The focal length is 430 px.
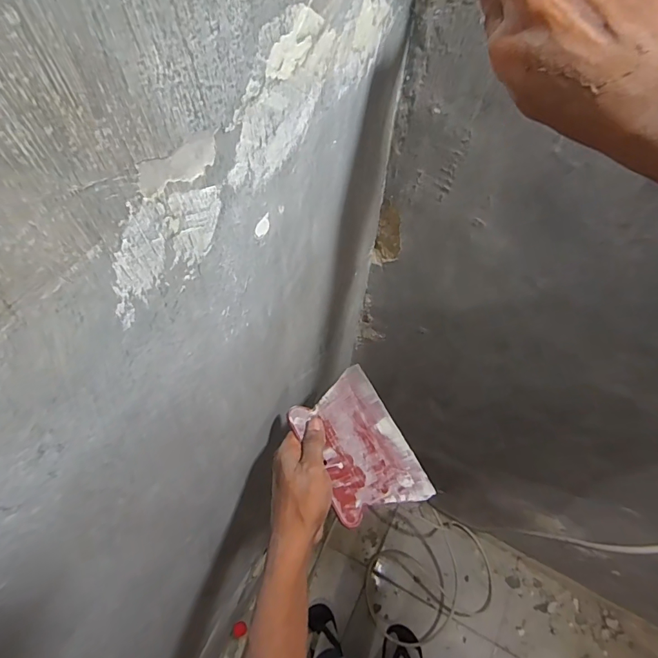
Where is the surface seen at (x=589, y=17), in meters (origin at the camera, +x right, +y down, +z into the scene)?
(0.128, -0.153, 0.210)

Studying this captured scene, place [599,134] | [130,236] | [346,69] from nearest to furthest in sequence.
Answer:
[130,236] → [599,134] → [346,69]

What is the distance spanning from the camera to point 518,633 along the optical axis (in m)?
1.258

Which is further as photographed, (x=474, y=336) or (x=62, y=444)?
(x=474, y=336)

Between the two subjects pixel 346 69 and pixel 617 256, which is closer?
pixel 346 69

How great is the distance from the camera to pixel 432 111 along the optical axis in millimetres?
402

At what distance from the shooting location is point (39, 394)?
6.22 inches

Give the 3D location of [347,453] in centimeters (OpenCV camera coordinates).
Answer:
(2.0, 13.8, 47.6)

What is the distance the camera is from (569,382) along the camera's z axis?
0.599 m

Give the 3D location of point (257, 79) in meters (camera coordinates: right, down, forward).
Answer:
(-0.033, -0.114, 0.195)

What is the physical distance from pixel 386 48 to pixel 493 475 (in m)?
0.907

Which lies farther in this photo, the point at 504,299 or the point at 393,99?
the point at 504,299

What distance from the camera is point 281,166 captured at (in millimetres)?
254

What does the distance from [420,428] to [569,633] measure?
2.958ft

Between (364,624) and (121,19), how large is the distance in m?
1.482

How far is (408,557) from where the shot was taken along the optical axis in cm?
136.5

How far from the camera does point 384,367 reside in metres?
0.828

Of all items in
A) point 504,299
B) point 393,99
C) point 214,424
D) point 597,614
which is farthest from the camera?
point 597,614

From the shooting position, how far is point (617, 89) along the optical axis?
21.1 centimetres

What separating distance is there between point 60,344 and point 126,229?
0.049 m

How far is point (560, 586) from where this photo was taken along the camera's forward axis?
52.31 inches

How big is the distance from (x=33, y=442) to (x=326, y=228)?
0.280 meters

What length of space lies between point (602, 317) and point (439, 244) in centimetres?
20.1
